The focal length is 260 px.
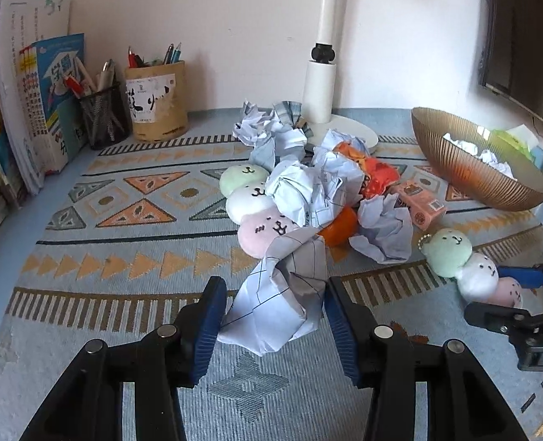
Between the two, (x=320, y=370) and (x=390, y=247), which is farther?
(x=390, y=247)

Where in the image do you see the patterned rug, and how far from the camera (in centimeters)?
(117,255), 18.3 centimeters

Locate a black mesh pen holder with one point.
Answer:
(103, 115)

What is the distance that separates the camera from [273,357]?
0.13 m

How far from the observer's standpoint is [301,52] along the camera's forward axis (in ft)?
1.22

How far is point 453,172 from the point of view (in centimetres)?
25.4

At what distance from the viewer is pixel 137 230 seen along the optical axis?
20.7 centimetres

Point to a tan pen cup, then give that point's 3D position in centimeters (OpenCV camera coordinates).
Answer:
[156, 105], at (-16.4, -16.3, 31.2)

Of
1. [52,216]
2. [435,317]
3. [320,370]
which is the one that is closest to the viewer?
[320,370]

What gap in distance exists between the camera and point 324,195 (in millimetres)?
172

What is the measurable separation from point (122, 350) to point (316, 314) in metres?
0.08

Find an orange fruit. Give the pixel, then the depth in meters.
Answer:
(338, 226), 0.189 meters

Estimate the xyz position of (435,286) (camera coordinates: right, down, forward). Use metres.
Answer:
(0.134, 0.054, 0.172)

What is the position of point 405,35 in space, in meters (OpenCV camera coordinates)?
(0.265, -0.366, 0.354)

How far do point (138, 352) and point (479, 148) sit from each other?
0.50 m

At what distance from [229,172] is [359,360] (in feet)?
0.65

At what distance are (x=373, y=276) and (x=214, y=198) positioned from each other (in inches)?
6.40

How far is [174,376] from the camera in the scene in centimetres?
6.2

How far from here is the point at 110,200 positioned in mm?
238

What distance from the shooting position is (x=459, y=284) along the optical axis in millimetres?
159

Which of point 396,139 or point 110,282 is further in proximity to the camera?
point 396,139

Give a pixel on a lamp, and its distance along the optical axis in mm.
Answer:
(323,77), 336 mm
